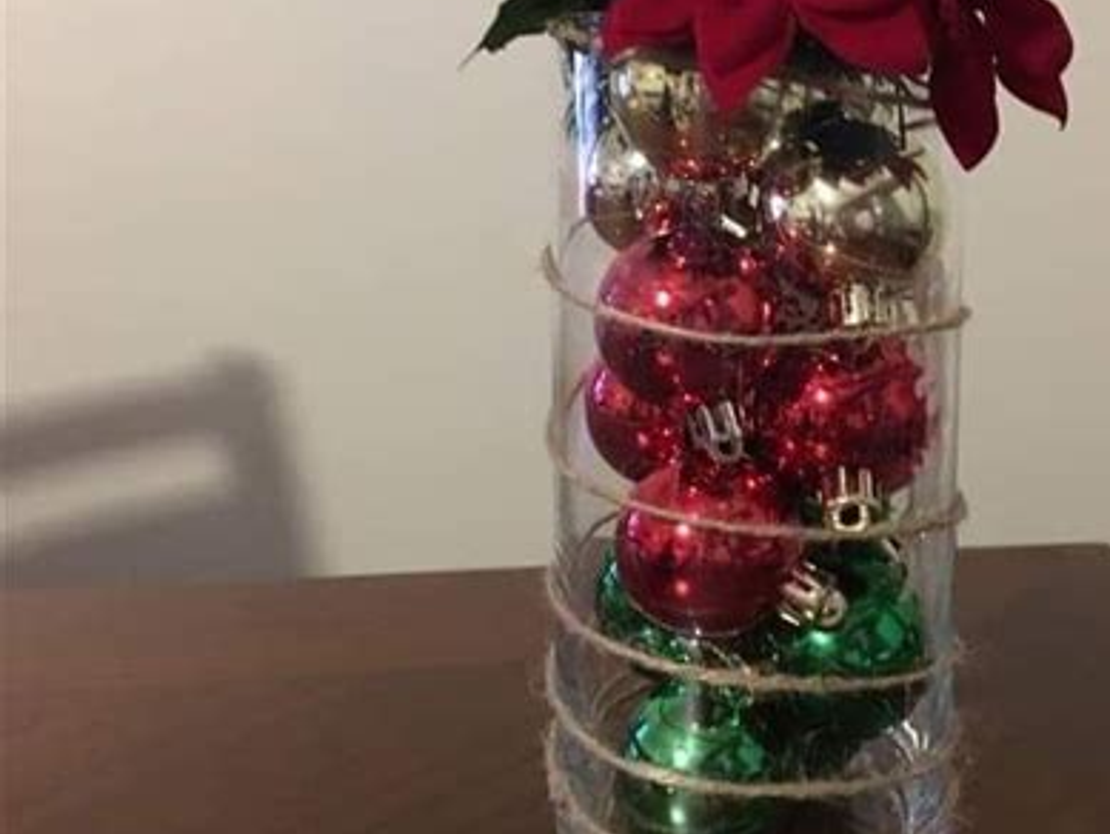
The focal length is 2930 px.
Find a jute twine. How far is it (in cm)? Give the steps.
Location: (757, 344)
Edge pixels: (546, 281), (951, 332)
Apparent size = sqrt((951 - 546)^2 + (332 - 281)^2) = 408 px
Real size: about 10.3 cm
Depth = focal length * real size / apparent size = 2930 * 10.3 / 408 = 74.0 cm
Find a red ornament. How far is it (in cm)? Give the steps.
Location: (700, 552)
Edge pixels: (634, 601), (780, 486)
Apparent size = sqrt((780 - 634)^2 + (601 - 486)^2) = 186 px
Real size: about 4.6 cm
Depth = focal length * real size / apparent size = 2930 * 4.6 / 186 = 72.5 cm
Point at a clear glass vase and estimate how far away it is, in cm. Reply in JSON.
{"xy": [751, 506], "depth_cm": 73.1}
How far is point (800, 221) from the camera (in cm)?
73.6
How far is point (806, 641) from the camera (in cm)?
74.0
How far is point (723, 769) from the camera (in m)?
0.739
